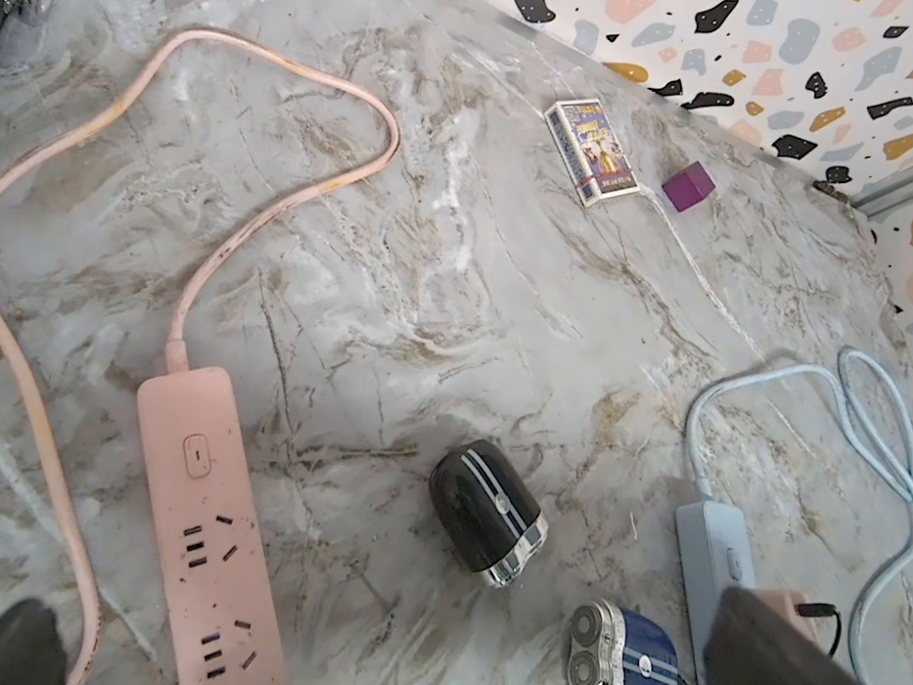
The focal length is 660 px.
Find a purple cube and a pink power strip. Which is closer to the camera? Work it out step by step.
Purple cube: pixel (685, 187), depth ≈ 61.3 cm
Pink power strip: pixel (229, 652), depth ≈ 28.4 cm
Depths: 28.4 < 61.3
Closer: pink power strip
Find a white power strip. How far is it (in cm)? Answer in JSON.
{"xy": [711, 525], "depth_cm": 45.6}
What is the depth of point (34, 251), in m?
0.330
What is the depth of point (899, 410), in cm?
69.6
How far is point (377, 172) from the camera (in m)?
0.460
